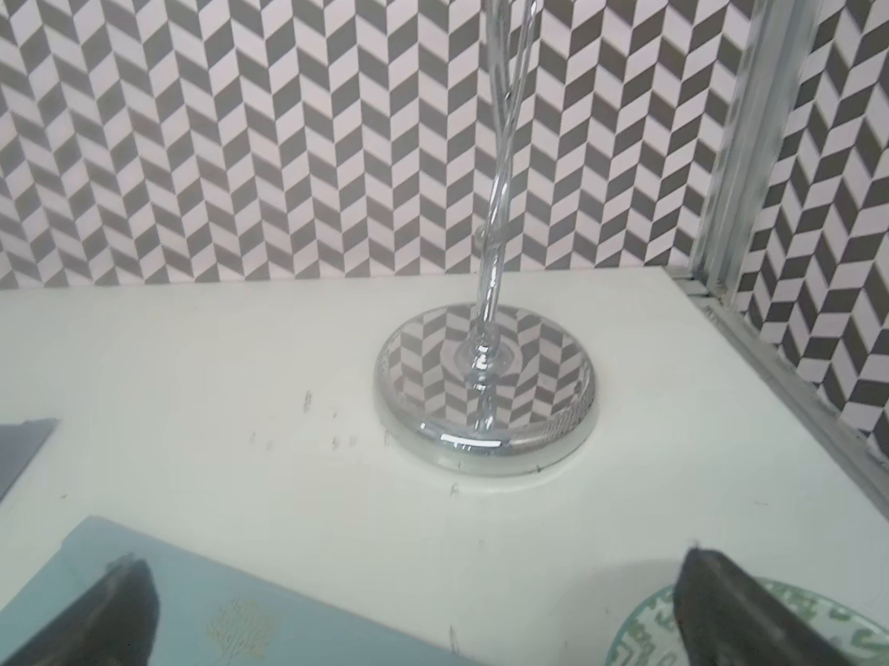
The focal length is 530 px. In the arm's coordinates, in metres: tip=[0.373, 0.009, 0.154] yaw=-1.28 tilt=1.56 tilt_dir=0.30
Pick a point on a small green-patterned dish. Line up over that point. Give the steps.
Small green-patterned dish: at (643, 660)
Where the gripper would land: below the image
Gap right in the image ≈ 0.097 m
Gap up in the image ≈ 0.058 m
Image right, in the arm's axes = (cos(yaw), sin(yaw)) = (cos(-1.28), sin(-1.28)) = (0.287, -0.958)
Image up, in the arm's axes = (-sin(yaw), cos(yaw)) = (0.958, 0.287)
Move = gap right · image right + gap up · image up = 0.097 · (0.287, -0.958) + 0.058 · (0.958, 0.287) = (0.083, -0.076) m
Target = tip + move = (0.373, 0.009) + (0.083, -0.076) = (0.456, -0.067) m
Length of the move = √(0.083² + (-0.076)²) = 0.113 m
Lined up before moving (within 0.02 m)? 0.113 ≥ 0.02, so no
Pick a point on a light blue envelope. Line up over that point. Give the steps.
Light blue envelope: at (283, 645)
Where the gripper would land: below the image
Gap right in the image ≈ -0.044 m
Gap up in the image ≈ 0.066 m
Image right, in the arm's axes = (cos(yaw), sin(yaw)) = (cos(-1.28), sin(-1.28)) = (0.287, -0.958)
Image up, in the arm's axes = (-sin(yaw), cos(yaw)) = (0.958, 0.287)
Move = gap right · image right + gap up · image up = -0.044 · (0.287, -0.958) + 0.066 · (0.958, 0.287) = (0.051, 0.061) m
Target = tip + move = (0.373, 0.009) + (0.051, 0.061) = (0.424, 0.070) m
Length of the move = √(0.051² + 0.061²) = 0.080 m
Lined up before moving (within 0.02 m)? 0.080 ≥ 0.02, so no
